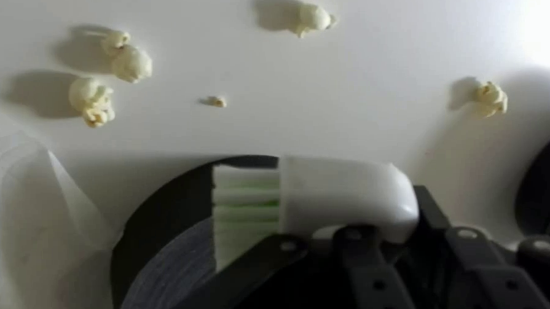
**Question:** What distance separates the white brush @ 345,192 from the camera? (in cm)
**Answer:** 13.4 centimetres from the camera.

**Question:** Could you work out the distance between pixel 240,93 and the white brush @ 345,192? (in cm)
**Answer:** I'd say 12.8 centimetres.

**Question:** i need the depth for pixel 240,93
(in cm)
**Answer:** Somewhere near 24.8 centimetres.

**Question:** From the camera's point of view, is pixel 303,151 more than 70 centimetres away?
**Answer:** No

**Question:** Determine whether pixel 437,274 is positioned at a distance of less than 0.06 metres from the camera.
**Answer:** No

